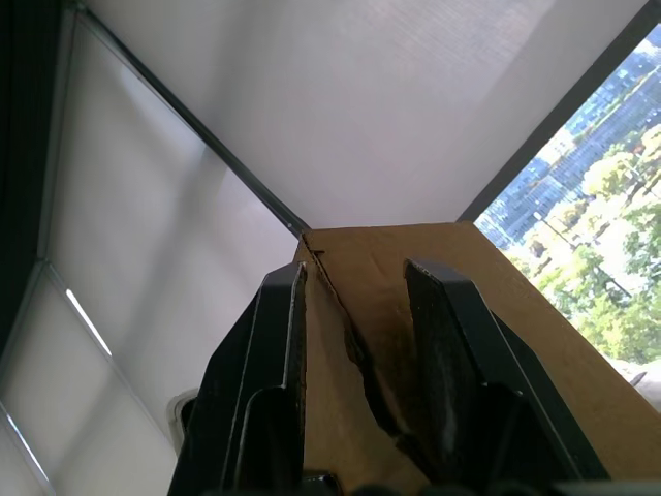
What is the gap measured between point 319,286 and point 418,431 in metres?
0.044

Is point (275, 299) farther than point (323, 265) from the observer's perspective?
No

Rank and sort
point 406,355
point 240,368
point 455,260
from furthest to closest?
point 455,260 → point 406,355 → point 240,368

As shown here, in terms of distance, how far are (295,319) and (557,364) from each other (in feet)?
0.245

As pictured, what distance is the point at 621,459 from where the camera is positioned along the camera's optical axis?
0.082 meters

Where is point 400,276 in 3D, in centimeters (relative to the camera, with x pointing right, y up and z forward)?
(1.9, -0.8, 11.4)

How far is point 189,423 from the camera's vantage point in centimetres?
6.1

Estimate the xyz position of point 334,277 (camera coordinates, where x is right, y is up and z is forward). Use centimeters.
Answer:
(0.0, -0.8, 10.9)

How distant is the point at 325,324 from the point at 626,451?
0.069 metres

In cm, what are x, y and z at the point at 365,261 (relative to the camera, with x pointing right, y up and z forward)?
(0.9, -0.4, 11.6)

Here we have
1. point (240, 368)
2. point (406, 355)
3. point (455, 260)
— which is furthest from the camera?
point (455, 260)

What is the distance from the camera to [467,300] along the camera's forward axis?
7.7 cm

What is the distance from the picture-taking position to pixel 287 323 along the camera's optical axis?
73 millimetres

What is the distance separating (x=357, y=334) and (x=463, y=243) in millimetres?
63

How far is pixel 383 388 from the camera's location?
0.274 ft

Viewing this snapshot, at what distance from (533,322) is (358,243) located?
0.056 meters

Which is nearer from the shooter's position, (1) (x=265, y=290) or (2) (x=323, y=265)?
(1) (x=265, y=290)

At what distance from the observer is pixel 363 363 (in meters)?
0.089

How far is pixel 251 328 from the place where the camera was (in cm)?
7.4

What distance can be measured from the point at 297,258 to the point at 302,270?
0.030m

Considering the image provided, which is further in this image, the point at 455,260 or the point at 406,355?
the point at 455,260

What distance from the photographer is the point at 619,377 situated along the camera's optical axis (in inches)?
4.26

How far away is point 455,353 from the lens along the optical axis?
0.069 metres
